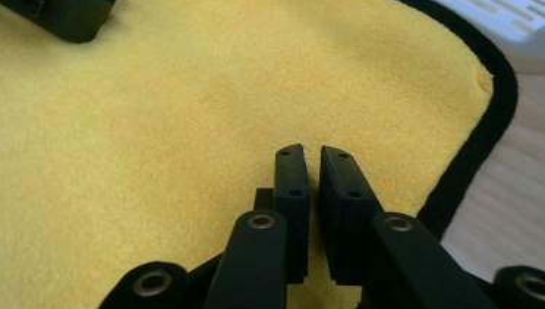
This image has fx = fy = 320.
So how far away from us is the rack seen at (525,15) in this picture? 15.3 centimeters.
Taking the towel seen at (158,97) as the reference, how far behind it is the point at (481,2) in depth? 3.9 centimeters.
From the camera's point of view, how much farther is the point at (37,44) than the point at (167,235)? 4.3 centimeters.
